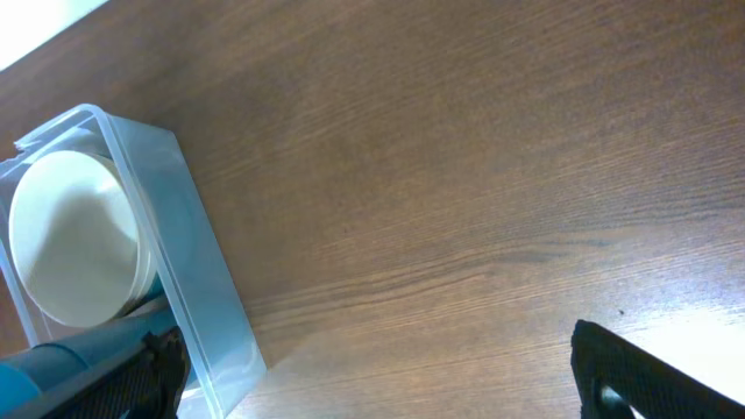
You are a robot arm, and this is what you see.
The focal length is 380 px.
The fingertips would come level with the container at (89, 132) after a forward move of 27.3 centimetres.
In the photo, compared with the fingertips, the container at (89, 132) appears higher.
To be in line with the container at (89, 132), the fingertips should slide 26.3 centimetres to the left.
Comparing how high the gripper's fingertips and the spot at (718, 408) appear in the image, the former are higher.
